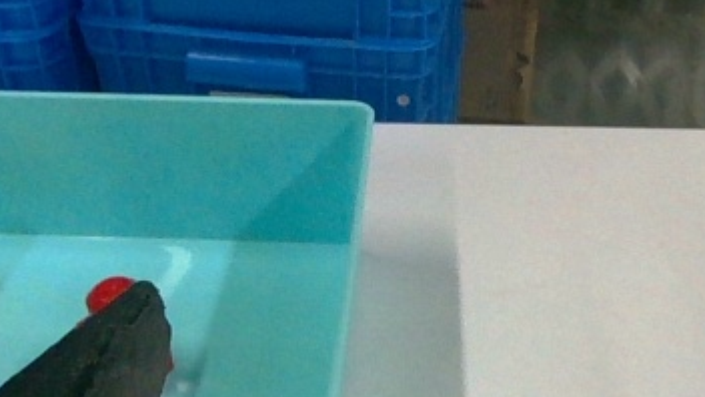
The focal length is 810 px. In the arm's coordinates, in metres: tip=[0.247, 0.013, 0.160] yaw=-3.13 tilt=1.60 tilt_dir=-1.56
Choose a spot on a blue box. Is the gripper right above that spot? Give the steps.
Blue box: pixel (223, 201)
Where the gripper would land: below the image
Gap right in the image ~ -0.130 m
Gap up in the image ~ 0.333 m
Image right, in the arm's axes = (cos(yaw), sin(yaw)) = (cos(-3.13), sin(-3.13)) = (-1.000, -0.012)
Image up, in the arm's axes = (-sin(yaw), cos(yaw)) = (0.012, -1.000)
Move = gap right * image right + gap up * image up = -0.130 * (-1.000, -0.012) + 0.333 * (0.012, -1.000) = (0.134, -0.331) m
Target = tip + move = (0.247, 0.013) + (0.134, -0.331) = (0.381, -0.318) m
Distance to move = sqrt(0.134**2 + (-0.331)**2) = 0.357 m
Lined up (within 0.02 m)? 0.357 >= 0.02, so no
